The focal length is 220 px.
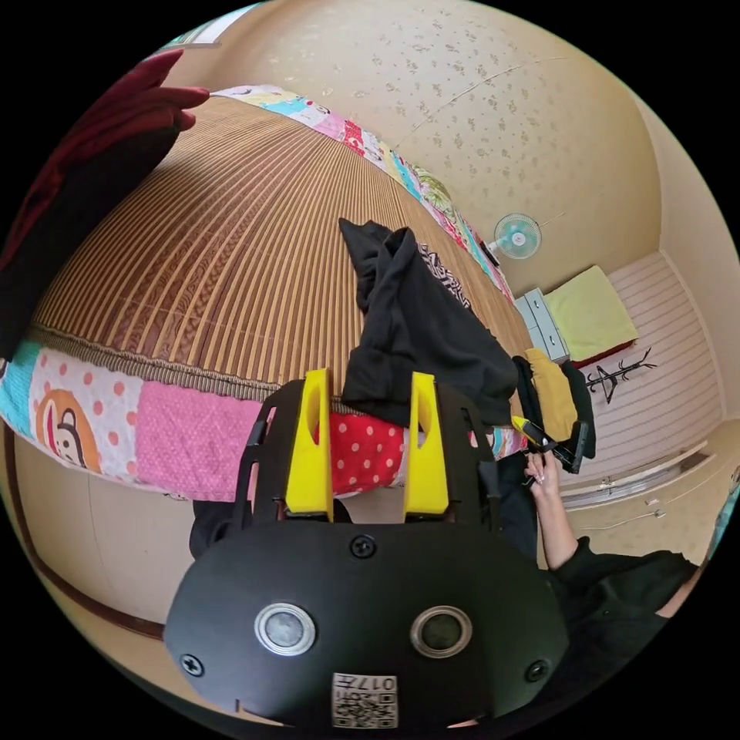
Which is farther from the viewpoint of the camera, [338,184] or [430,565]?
[338,184]

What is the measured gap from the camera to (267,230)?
0.767ft

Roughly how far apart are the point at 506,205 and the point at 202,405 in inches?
94.41

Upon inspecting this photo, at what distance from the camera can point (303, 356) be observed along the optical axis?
8.50 inches

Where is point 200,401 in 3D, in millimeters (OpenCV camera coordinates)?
(-137, 19, 141)

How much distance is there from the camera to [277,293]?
0.219 m

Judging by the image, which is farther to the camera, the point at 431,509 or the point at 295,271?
the point at 295,271

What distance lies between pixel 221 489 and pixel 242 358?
0.114m

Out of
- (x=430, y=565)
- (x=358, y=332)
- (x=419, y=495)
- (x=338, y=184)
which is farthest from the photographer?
(x=338, y=184)

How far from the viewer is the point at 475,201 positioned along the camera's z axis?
4.588 feet

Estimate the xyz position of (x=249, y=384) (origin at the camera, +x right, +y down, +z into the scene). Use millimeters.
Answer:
(-108, 6, 172)

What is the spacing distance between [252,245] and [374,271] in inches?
6.72

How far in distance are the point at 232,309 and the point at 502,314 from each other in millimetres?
1245

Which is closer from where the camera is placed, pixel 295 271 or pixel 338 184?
pixel 295 271

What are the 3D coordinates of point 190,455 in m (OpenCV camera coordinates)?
(-0.141, 0.060, 0.127)

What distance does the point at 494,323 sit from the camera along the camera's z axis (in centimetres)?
84.0

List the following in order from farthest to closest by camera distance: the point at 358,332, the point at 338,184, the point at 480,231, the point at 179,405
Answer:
the point at 480,231
the point at 338,184
the point at 358,332
the point at 179,405

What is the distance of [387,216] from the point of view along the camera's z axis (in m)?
0.486

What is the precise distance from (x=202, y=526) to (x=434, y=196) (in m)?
1.746

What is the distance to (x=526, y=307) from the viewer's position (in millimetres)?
2252

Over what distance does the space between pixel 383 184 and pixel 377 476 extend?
0.872 m

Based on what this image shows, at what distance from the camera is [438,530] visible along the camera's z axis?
1.94 inches

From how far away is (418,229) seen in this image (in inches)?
24.14
